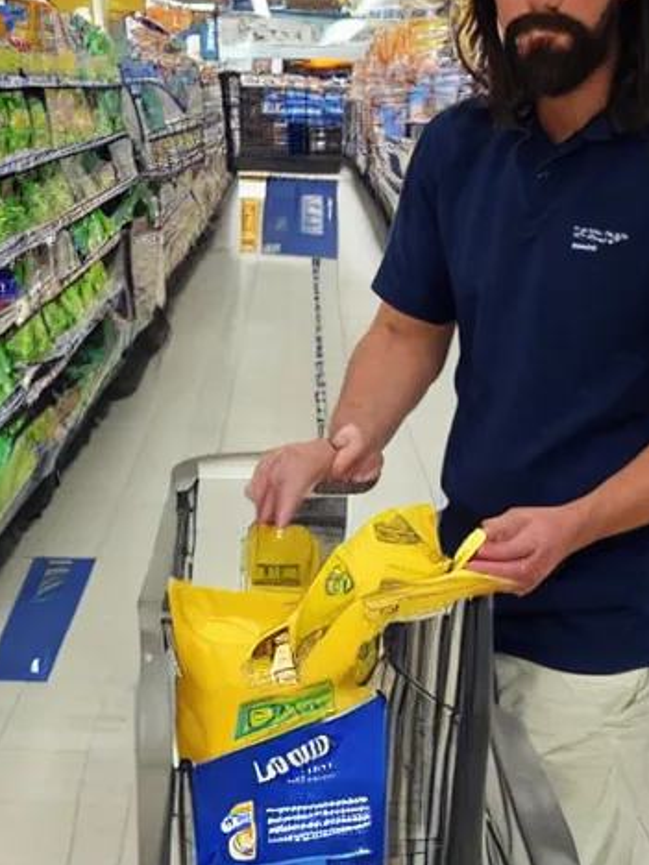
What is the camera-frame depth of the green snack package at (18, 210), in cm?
423.0
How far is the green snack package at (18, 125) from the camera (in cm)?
431.6
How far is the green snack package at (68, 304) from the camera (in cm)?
517.8
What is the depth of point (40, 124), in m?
4.668
